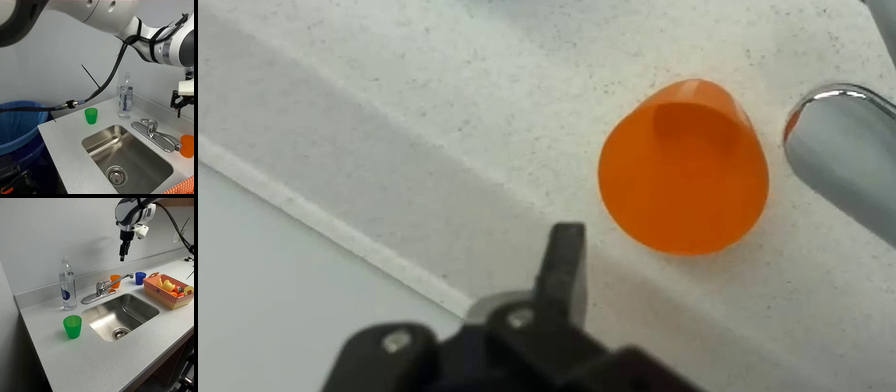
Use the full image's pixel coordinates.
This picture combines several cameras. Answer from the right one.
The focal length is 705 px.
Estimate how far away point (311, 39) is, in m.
0.41
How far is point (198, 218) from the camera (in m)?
0.33
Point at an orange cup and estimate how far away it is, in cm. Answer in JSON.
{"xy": [685, 178], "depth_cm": 37.6}
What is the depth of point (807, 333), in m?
0.43
